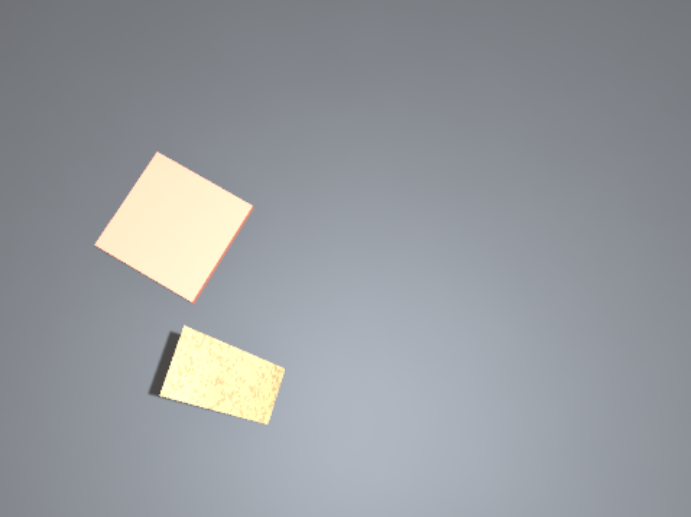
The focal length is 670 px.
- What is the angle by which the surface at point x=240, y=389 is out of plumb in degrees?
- 29°
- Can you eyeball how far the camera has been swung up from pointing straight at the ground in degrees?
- 14°
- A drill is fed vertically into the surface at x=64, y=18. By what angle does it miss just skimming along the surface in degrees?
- 90°
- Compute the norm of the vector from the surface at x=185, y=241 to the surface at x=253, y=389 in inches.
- 5 inches
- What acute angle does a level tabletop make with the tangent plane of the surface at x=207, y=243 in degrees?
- 0°
